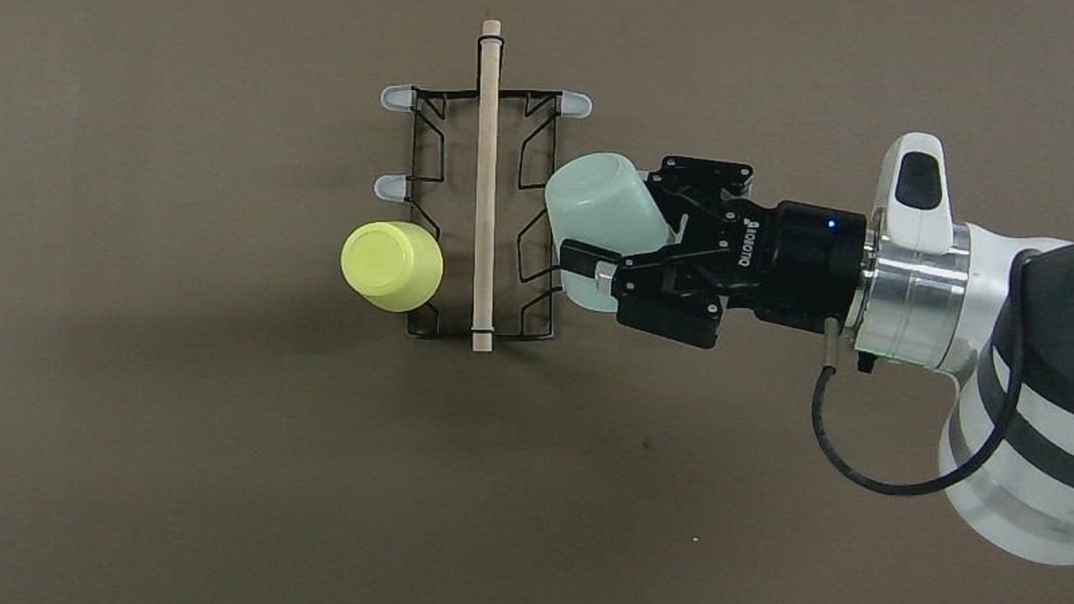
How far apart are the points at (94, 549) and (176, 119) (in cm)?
39.5
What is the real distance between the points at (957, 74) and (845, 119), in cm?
11.6
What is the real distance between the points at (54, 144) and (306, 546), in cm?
43.5
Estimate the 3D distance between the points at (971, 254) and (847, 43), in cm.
41.8
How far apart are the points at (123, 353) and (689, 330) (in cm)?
55.0
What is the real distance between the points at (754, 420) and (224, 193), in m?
0.530
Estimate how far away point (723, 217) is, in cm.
56.4
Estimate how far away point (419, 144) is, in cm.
86.7
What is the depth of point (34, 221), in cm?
85.0
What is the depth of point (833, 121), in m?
0.871
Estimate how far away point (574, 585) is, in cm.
81.9
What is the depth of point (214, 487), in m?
0.831
